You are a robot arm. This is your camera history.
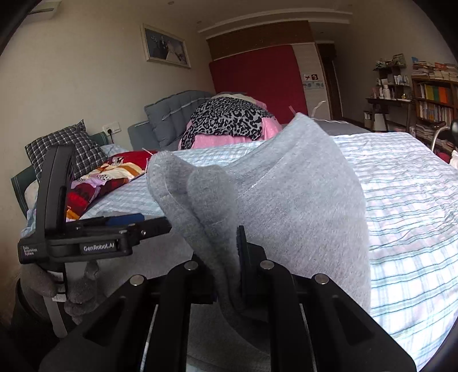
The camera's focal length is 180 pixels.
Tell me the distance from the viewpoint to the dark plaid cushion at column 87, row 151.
About 719 millimetres
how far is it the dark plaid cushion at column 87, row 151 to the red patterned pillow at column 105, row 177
About 343 millimetres
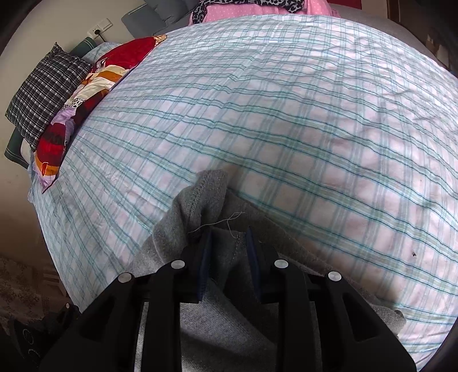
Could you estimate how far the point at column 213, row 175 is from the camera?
About 130 millimetres
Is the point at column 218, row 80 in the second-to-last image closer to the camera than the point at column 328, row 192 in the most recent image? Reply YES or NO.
NO
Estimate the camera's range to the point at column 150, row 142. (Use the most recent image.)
About 233 millimetres
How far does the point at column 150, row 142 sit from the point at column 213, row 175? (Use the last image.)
About 155 millimetres
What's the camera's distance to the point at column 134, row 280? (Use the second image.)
About 60 millimetres
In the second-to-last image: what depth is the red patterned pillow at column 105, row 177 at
About 578 millimetres
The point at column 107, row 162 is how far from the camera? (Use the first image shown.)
About 825 millimetres
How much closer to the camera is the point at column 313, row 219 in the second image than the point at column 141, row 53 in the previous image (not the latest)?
1259 millimetres
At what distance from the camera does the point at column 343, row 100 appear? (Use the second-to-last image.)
About 3898 millimetres
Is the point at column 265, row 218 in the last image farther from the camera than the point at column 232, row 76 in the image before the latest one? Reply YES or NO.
NO
